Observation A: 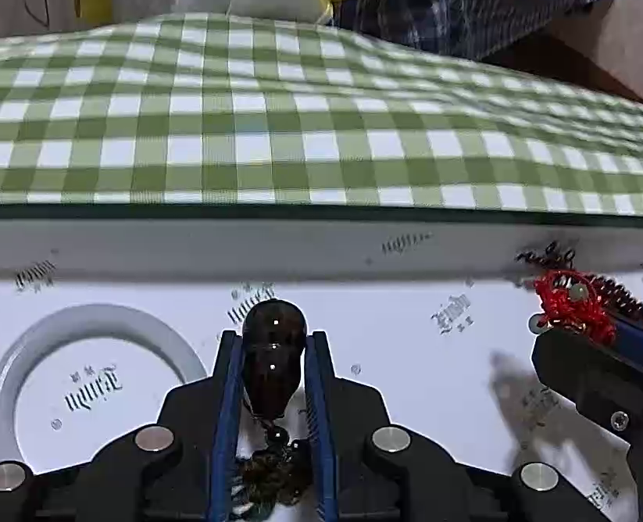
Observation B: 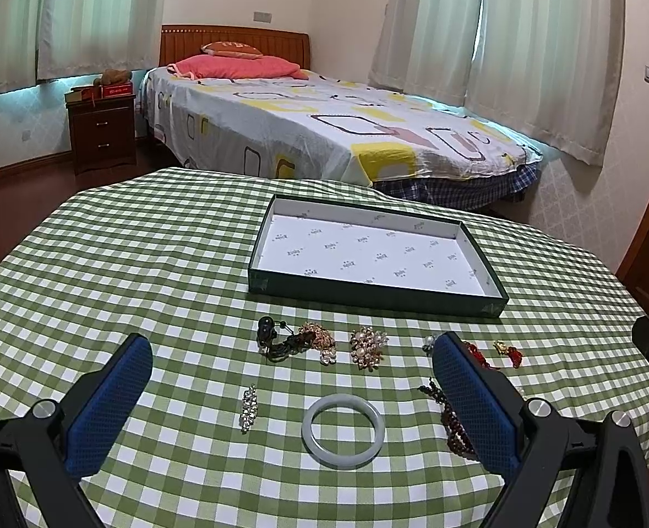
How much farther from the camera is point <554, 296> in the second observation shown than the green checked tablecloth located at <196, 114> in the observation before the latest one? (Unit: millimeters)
275

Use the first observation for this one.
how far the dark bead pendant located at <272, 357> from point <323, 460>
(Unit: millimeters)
41

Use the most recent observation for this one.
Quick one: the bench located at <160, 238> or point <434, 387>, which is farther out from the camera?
bench located at <160, 238>

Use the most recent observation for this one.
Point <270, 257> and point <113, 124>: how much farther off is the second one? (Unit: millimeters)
1252

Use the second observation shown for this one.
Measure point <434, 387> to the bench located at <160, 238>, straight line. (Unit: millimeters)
404

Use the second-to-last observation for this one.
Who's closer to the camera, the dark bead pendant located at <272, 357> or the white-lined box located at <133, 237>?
dark bead pendant

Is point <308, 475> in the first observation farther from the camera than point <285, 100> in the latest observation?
no

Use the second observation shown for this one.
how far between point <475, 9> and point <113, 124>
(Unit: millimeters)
2350

